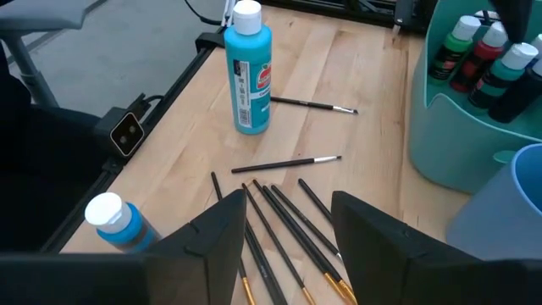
Question: Is the small teal paint bottle at 113,215 further left than the gripper is? Return a boolean.
Answer: true

Question: From the wrist camera view, how far is the white-capped blue bottle at 247,37 from the fingertips?
Answer: 212 mm

Question: What's the remaining forward stroke to the small teal paint bottle at 113,215?
Answer: 79 mm

